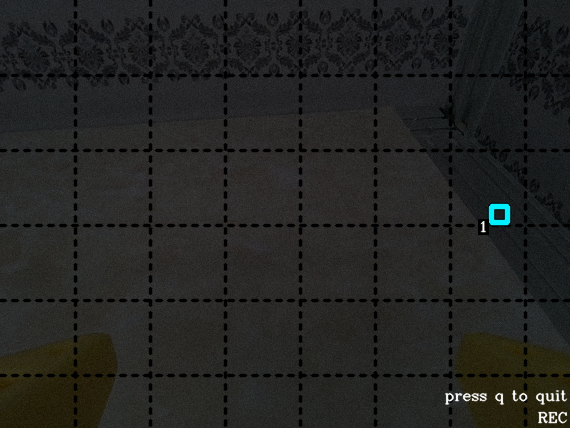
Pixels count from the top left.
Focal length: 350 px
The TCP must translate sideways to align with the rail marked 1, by 23.6 cm to the right.
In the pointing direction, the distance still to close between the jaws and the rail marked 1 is 27.6 cm.
